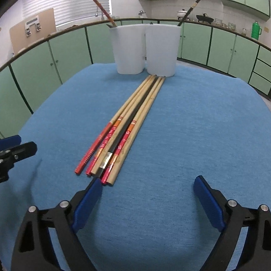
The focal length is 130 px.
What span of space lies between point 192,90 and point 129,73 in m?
0.150

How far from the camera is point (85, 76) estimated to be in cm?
32.3

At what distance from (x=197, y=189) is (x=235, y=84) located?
320 millimetres

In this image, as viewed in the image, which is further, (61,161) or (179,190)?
(61,161)

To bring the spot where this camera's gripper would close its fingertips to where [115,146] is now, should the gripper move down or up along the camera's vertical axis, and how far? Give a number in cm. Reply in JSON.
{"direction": "up", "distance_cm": 3.1}

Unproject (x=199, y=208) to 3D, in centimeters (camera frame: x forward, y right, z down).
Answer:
(9.1, 5.6, 6.5)

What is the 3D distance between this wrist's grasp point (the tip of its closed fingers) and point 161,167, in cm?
1.6

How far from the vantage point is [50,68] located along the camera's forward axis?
961 mm

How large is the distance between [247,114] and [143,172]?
215 mm

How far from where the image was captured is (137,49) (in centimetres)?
22.8

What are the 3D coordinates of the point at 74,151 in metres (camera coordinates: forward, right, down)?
(0.148, -0.077, 0.020)

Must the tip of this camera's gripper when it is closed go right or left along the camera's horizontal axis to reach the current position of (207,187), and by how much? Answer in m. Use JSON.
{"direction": "right", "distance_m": 0.041}

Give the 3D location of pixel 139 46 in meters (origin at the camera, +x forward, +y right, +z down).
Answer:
(0.221, 0.004, -0.187)

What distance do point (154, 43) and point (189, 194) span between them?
0.260 meters

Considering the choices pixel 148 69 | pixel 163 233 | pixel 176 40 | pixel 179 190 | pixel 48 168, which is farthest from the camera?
pixel 148 69

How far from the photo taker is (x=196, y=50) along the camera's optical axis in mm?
1562

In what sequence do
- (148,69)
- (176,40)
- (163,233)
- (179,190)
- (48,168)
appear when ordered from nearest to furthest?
(163,233) → (179,190) → (48,168) → (176,40) → (148,69)

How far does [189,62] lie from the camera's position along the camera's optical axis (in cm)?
180.0

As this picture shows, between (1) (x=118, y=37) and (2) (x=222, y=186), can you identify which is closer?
(2) (x=222, y=186)

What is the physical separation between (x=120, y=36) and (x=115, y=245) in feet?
1.047

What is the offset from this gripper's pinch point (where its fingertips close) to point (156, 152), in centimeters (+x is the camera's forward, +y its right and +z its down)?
(1.0, 0.9, -2.5)

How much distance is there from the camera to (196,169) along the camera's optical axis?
0.383ft

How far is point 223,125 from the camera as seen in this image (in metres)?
0.151

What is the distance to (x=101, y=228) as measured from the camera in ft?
0.291

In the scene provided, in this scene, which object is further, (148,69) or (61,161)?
(148,69)

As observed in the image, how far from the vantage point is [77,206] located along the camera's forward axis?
0.069m

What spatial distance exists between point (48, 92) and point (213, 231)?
1.530 meters
